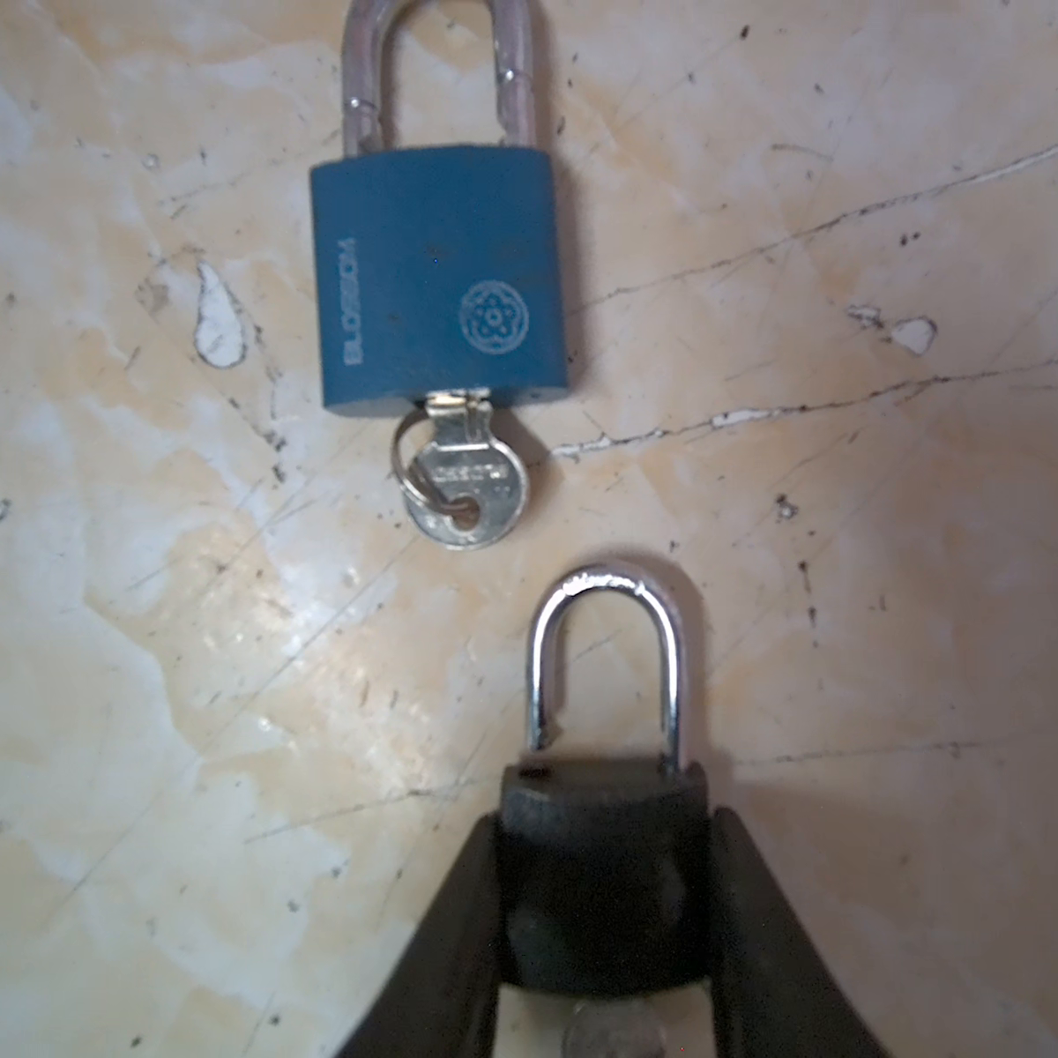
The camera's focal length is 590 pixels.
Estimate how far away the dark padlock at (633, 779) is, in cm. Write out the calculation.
Physical size ≈ 3.1 cm
Edge pixels: (503, 779), (705, 779)
Size in the image = 705 − 503 = 202 px
Distance = focal length × physical size / size in the image = 590 × 3.1 / 202 = 9.1 cm
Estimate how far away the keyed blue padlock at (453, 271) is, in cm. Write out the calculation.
Physical size ≈ 3.6 cm
Edge pixels: (318, 279), (558, 265)
Size in the image = √((558 − 318)² + (279 − 265)²) = 240 px
Distance = focal length × physical size / size in the image = 590 × 3.6 / 240 = 8.8 cm
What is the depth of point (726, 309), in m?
0.10
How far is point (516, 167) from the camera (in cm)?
8.9
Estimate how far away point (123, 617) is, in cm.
9.9
